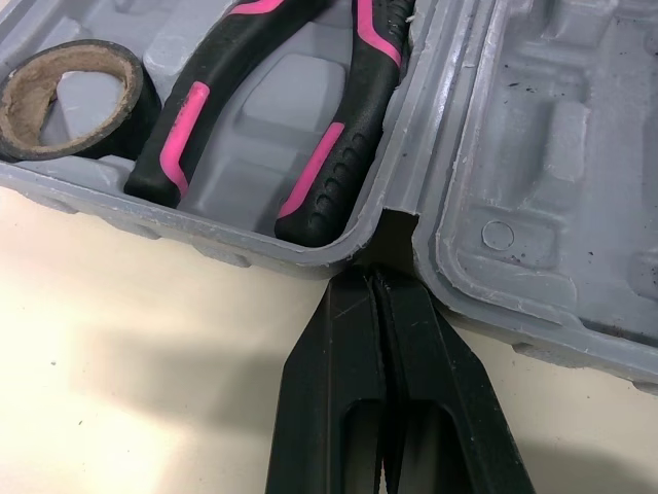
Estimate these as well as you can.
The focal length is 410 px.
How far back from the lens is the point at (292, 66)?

Approx. 4.6 inches

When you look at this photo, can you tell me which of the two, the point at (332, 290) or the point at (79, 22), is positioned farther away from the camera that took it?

The point at (79, 22)

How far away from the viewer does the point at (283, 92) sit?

Approx. 4.4 inches

